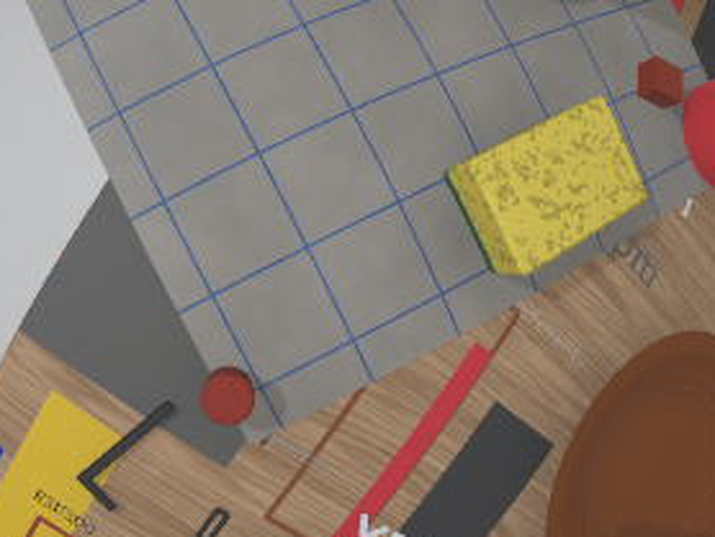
I'd like to know the distance between the sponge at pixel 546,188 and the cylinder at pixel 227,396. Round it.

18 centimeters

Depth to the block at pixel 659,83, please. Round it.

29 centimeters

From pixel 297,407, how far is the block at pixel 659,83? Round it.

29 centimeters

How far does the hex key at pixel 119,450 lie from the point of view of this shot? Round it.

25 centimeters

Which one is closer up, the plate at pixel 654,474 or the cylinder at pixel 227,396?

the cylinder

